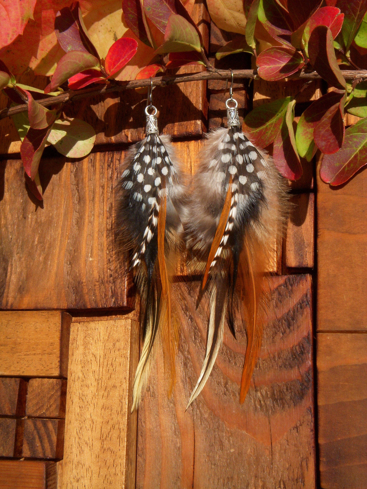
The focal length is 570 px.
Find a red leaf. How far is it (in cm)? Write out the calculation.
Position in the image: (287, 148)
Opposite edges: (288, 104), (290, 179)
Apparent size = √((290 − 288)² + (179 − 104)²) = 75 px
Actual size ≈ 2.9 cm
Distance = focal length × actual size ÷ apparent size = 570 × 2.9 ÷ 75 = 22.0 cm
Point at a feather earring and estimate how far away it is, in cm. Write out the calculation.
Position in the image: (233, 236)
Opposite edges: (230, 87), (240, 400)
Apparent size = √((240 − 230)² + (400 − 87)²) = 313 px
Actual size ≈ 12.3 cm
Distance = focal length × actual size ÷ apparent size = 570 × 12.3 ÷ 313 = 22.4 cm
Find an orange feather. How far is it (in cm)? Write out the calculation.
Position in the image: (218, 233)
Opposite edges: (201, 292), (231, 175)
Apparent size = √((231 − 201)² + (292 − 175)²) = 121 px
Actual size ≈ 4.7 cm
Distance = focal length × actual size ÷ apparent size = 570 × 4.7 ÷ 121 = 22.1 cm
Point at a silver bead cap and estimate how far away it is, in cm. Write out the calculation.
Position in the image: (232, 113)
Opposite edges: (230, 98), (234, 125)
Apparent size = √((234 − 230)² + (125 − 98)²) = 27 px
Actual size ≈ 1.1 cm
Distance = focal length × actual size ÷ apparent size = 570 × 1.1 ÷ 27 = 23.2 cm
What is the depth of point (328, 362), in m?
0.214
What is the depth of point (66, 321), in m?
0.233
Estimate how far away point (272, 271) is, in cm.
22.7
